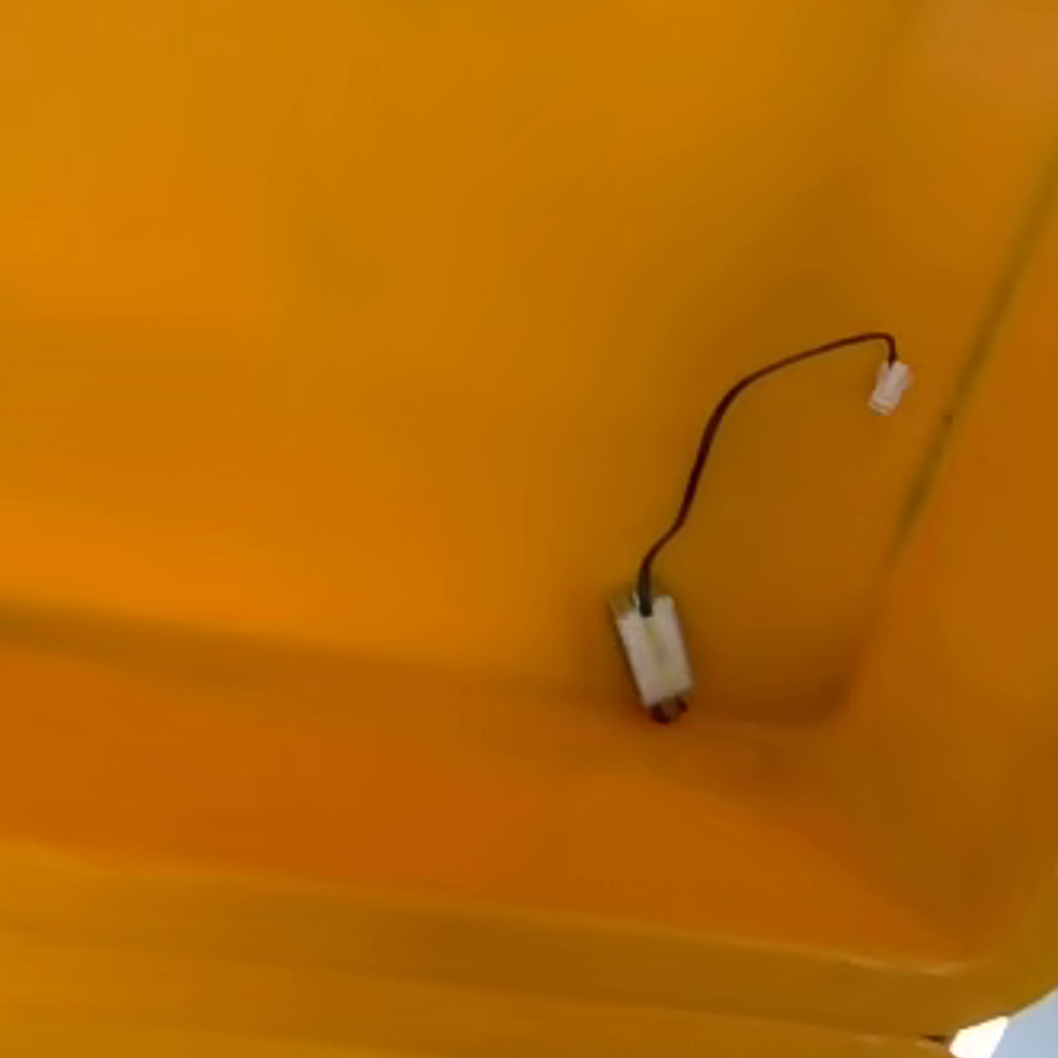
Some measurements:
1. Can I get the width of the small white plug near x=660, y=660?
Looks like 0.4in.
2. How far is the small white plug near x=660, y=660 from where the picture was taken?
9.2in or so.
